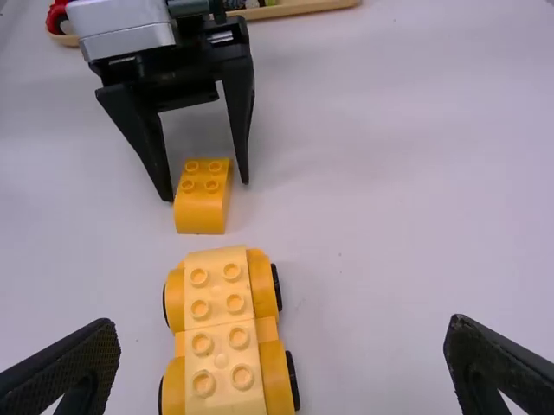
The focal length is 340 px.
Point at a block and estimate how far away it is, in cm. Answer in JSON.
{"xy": [201, 205], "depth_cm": 21.6}
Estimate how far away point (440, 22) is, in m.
0.38
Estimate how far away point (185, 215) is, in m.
0.22
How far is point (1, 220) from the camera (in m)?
0.24
